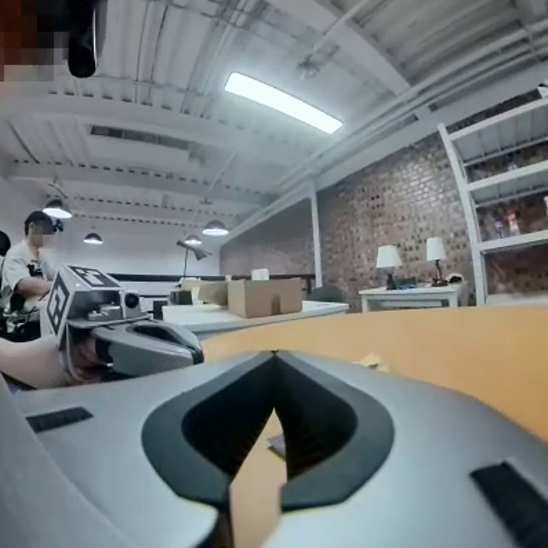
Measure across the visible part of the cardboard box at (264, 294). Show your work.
True size ≈ 12.5 cm
Endpoints: (264, 281), (265, 315)
Apparent size = sqrt((265 - 264)^2 + (315 - 281)^2) = 34 px
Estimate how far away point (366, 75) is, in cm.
173.3
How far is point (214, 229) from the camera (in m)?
3.895
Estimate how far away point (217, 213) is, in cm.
544.5
